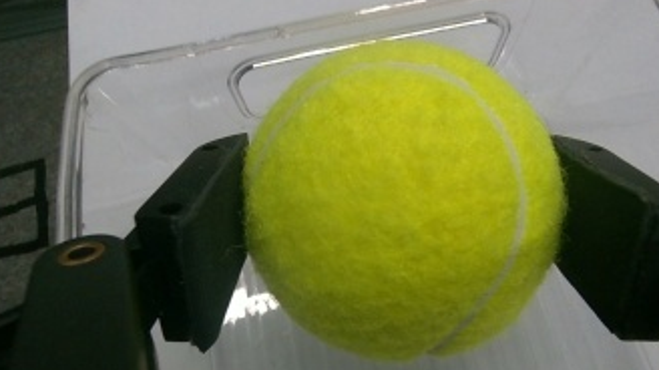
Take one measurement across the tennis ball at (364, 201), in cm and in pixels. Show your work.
Physical size ≈ 6.7 cm
Endpoints: (246, 201), (563, 201)
Size in pixels = 563 - 246 = 317 px
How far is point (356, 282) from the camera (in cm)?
8.2
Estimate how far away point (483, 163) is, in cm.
8.0
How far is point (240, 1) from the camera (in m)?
0.216
